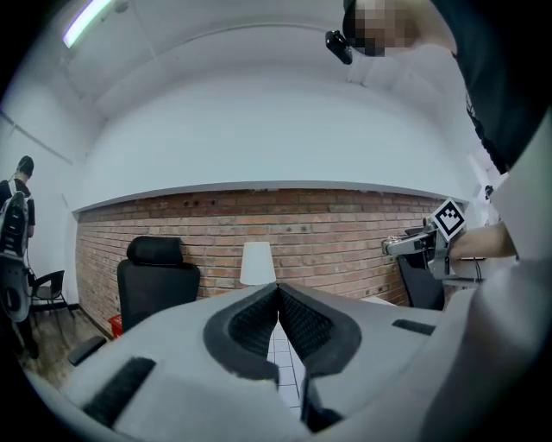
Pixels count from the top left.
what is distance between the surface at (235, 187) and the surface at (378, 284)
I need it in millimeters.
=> around 1065 mm
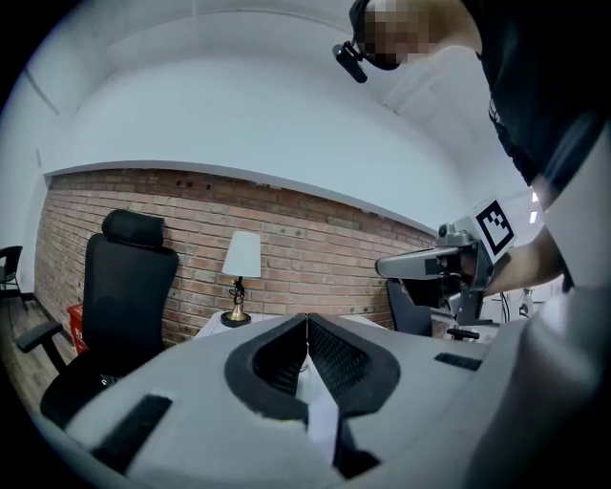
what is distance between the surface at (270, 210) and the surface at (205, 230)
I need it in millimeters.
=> around 359 mm
